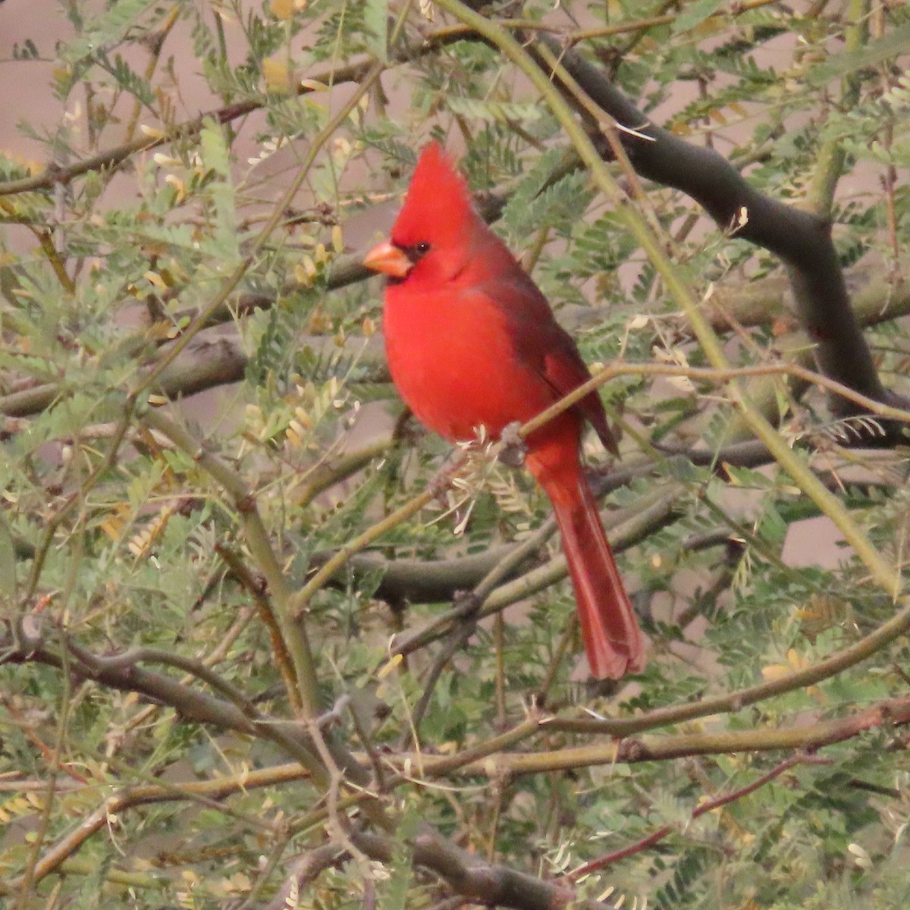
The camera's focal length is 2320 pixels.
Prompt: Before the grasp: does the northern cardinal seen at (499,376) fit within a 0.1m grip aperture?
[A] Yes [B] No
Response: A

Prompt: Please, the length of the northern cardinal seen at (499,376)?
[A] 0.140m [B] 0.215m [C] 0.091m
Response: B

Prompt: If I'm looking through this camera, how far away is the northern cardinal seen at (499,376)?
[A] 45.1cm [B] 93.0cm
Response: B

